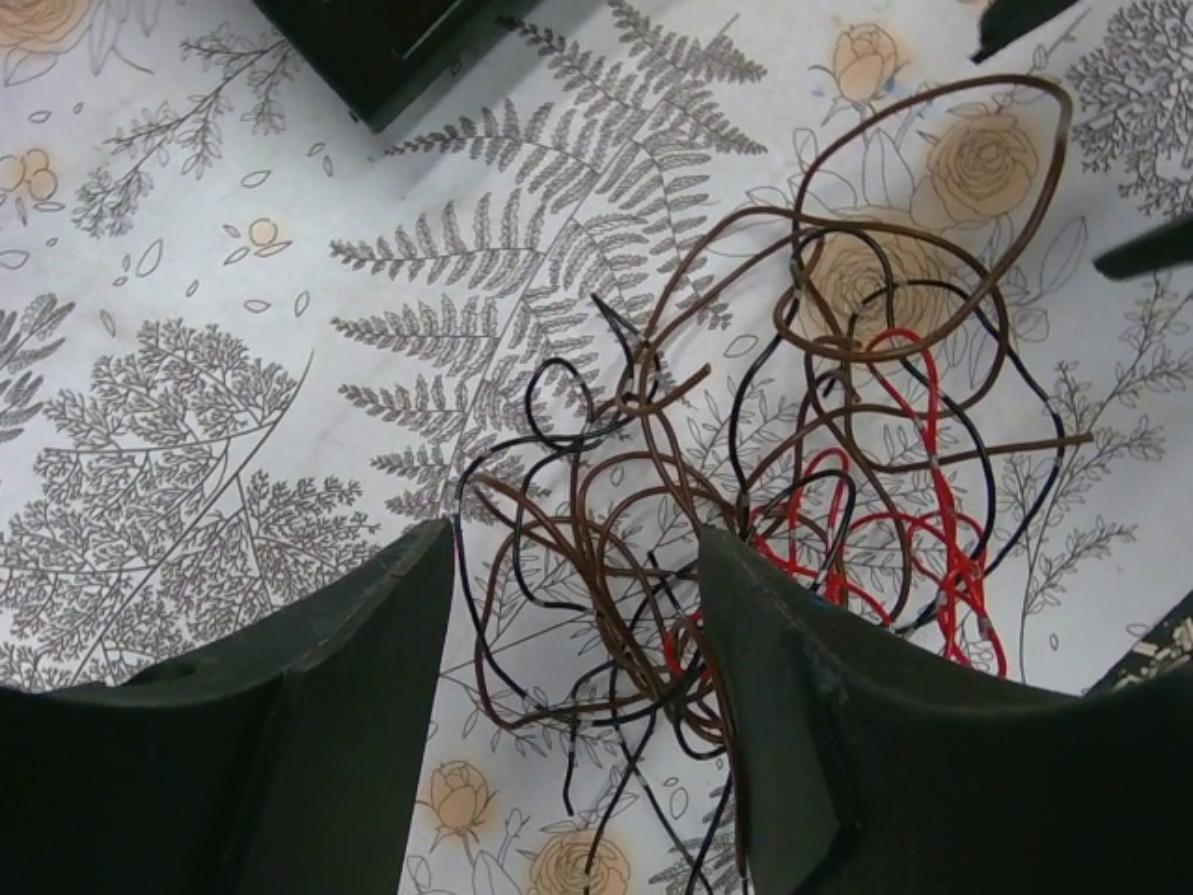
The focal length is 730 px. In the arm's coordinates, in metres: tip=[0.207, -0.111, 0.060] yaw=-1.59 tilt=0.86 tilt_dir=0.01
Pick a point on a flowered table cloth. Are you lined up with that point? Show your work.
Flowered table cloth: at (274, 312)
Where the gripper would land if it went straight down: (583, 519)
Gap right in the picture ≈ -0.083 m
Gap up in the picture ≈ 0.054 m
Picture right, in the arm's axes = (cos(yaw), sin(yaw)) = (cos(-1.59), sin(-1.59)) = (-0.019, -1.000)
Picture up, in the arm's axes = (-sin(yaw), cos(yaw)) = (1.000, -0.019)
Move = gap right · picture right + gap up · picture up = -0.083 · (-0.019, -1.000) + 0.054 · (1.000, -0.019) = (0.056, 0.082) m
Goal = tip + move = (0.207, -0.111) + (0.056, 0.082) = (0.263, -0.029) m
Length of the move = √(0.056² + 0.082²) = 0.099 m
Lined up (within 0.02 m)? 0.099 ≥ 0.02, so no
